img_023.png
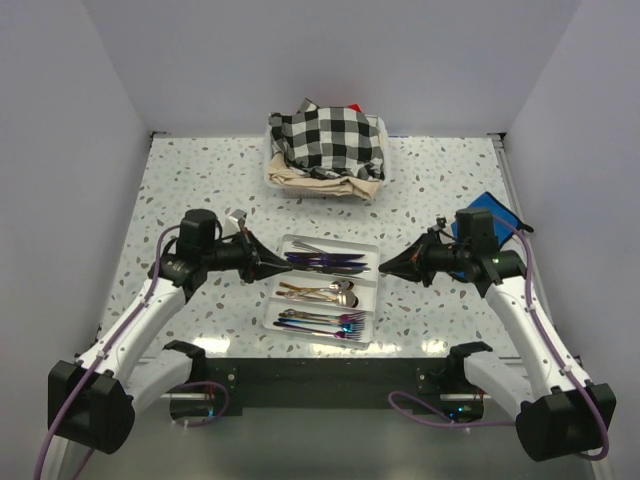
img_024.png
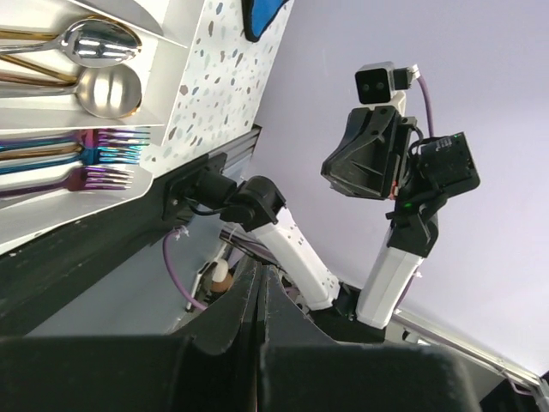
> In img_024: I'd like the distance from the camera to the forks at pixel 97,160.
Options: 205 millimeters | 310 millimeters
310 millimeters
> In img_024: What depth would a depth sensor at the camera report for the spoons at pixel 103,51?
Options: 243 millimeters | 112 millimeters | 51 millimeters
243 millimeters
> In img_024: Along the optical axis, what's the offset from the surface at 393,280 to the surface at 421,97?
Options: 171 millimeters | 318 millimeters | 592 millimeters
171 millimeters
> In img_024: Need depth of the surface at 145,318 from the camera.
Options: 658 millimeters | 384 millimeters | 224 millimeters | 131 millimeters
658 millimeters
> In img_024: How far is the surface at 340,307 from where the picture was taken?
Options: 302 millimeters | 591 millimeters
591 millimeters
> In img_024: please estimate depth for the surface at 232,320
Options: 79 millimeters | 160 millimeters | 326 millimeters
79 millimeters
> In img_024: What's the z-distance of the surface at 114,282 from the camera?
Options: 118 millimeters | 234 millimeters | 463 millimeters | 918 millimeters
463 millimeters
